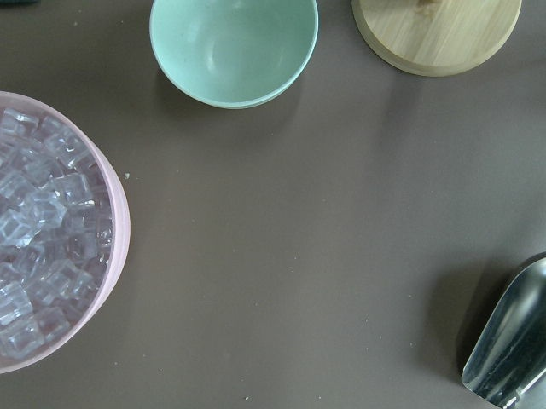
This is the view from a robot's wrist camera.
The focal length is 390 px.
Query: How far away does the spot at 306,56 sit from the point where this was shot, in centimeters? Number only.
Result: 30.7
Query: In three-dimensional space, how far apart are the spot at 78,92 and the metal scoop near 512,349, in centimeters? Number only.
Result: 45.1
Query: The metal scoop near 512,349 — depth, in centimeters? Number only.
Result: 33.0
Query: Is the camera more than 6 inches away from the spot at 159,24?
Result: yes
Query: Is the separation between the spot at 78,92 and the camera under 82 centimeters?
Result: yes
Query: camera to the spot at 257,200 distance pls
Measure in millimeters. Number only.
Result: 362
